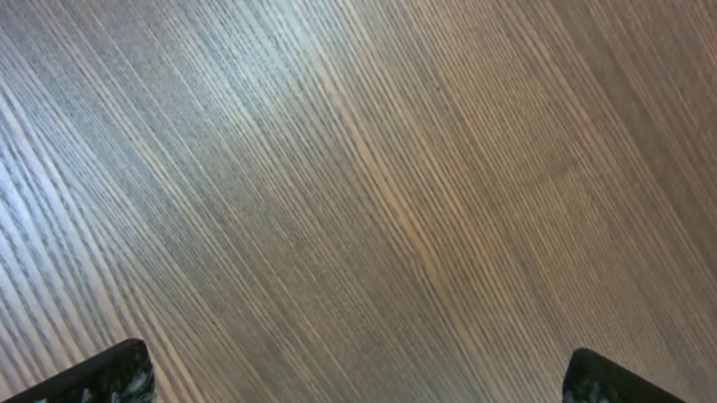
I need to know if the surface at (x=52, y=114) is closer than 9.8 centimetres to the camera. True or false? False
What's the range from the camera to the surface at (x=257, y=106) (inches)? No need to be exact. 8 inches
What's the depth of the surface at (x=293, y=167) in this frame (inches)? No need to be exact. 8 inches
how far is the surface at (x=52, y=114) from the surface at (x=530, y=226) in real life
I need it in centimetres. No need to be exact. 24 centimetres
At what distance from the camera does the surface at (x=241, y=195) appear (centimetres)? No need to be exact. 21 centimetres
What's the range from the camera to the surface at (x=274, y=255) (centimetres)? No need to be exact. 21 centimetres
